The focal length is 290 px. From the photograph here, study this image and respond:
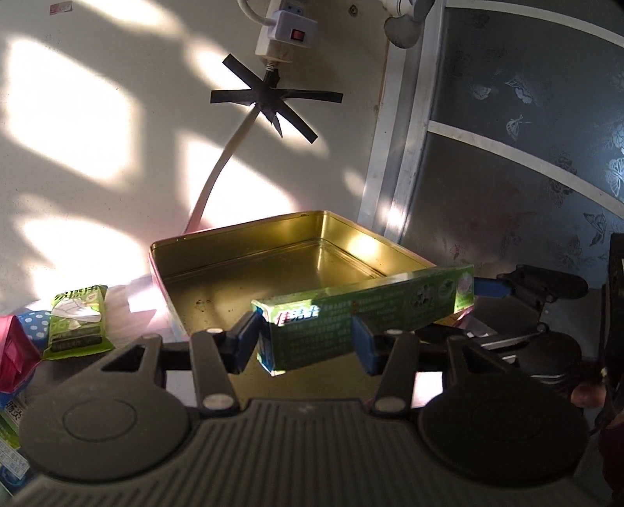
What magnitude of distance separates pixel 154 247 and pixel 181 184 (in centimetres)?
9.6

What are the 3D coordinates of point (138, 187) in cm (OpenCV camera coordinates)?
(-21.6, -8.2, 33.1)

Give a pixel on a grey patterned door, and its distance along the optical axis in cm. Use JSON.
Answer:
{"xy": [527, 175], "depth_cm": 36.0}

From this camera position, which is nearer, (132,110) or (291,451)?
(291,451)

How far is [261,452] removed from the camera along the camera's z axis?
4.5 cm

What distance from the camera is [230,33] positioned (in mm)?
298

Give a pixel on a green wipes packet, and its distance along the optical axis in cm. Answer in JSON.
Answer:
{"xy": [78, 316], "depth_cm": 25.2}

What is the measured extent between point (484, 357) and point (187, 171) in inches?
15.25

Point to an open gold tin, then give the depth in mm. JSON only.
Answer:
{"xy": [242, 273], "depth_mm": 413}

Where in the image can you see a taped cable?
(269, 97)

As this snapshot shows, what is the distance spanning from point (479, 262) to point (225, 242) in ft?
1.44

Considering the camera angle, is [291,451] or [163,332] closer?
[291,451]

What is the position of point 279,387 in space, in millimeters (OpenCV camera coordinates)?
(-22, 123, 241)

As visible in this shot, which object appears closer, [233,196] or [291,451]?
[291,451]

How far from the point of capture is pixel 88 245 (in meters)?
0.32

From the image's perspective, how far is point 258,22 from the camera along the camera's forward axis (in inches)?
10.16

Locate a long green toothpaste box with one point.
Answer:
(363, 312)

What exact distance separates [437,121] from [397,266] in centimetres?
30.0

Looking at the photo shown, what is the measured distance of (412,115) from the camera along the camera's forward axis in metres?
0.50

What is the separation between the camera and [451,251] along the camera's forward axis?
513mm

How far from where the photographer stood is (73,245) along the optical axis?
301 millimetres

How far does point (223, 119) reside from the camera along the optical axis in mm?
358

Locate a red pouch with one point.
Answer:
[14, 358]
